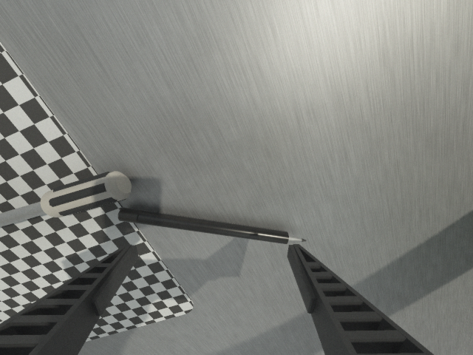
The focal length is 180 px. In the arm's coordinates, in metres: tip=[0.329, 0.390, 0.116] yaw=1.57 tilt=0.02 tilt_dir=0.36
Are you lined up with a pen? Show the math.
Pen: pixel (206, 226)
Where the gripper would land: (218, 208)
Error right in the image ≈ -0.009 m
Error up in the image ≈ -0.009 m
Image right, in the arm's axes = (cos(yaw), sin(yaw)) = (cos(1.57), sin(1.57)) = (0.001, 1.000)
Image up, in the arm's axes = (-sin(yaw), cos(yaw)) = (-1.000, 0.001)
Move = error right × image right + error up × image up = -0.009 × (0.001, 1.000) + (-0.009) × (-1.000, 0.001) = (0.009, -0.009) m
Target = tip + move = (0.329, 0.390) + (0.009, -0.009) = (0.338, 0.381) m
Distance to move = √(0.009² + (-0.009)²) = 0.013 m
Lined up (within 0.02 m)? 0.013 < 0.02, so yes
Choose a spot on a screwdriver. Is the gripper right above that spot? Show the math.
Screwdriver: pixel (75, 197)
Where the gripper would land: (218, 208)
Error right in the image ≈ -0.082 m
Error up in the image ≈ 0.021 m
Image right, in the arm's axes = (cos(yaw), sin(yaw)) = (cos(1.57), sin(1.57)) = (0.001, 1.000)
Image up, in the arm's axes = (-sin(yaw), cos(yaw)) = (-1.000, 0.001)
Move = error right × image right + error up × image up = -0.082 × (0.001, 1.000) + 0.021 × (-1.000, 0.001) = (-0.021, -0.082) m
Target = tip + move = (0.329, 0.390) + (-0.021, -0.082) = (0.308, 0.308) m
Distance to move = √((-0.021)² + (-0.082)²) = 0.085 m
Lined up (within 0.02 m)? 0.085 ≥ 0.02, so no
